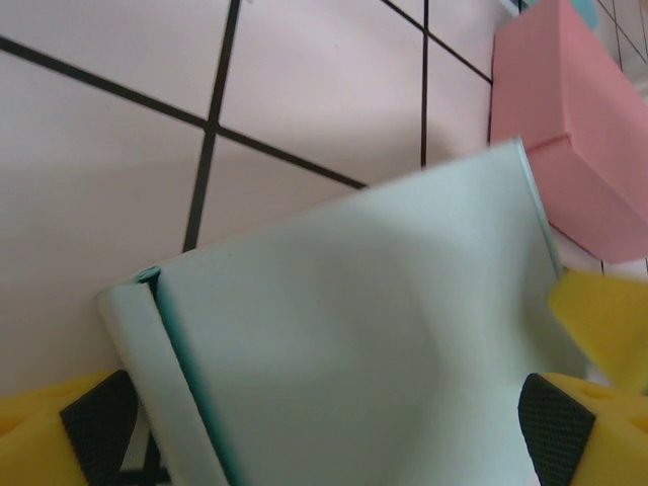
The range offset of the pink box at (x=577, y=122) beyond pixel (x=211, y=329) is 122 millimeters.
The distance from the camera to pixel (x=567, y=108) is 192 millimeters.
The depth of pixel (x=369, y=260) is 96 millimeters.
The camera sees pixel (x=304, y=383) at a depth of 82 millimeters.
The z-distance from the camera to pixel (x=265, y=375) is 78 millimeters.
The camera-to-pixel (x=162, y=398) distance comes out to 69 millimeters.
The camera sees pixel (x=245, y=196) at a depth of 130 millimeters.
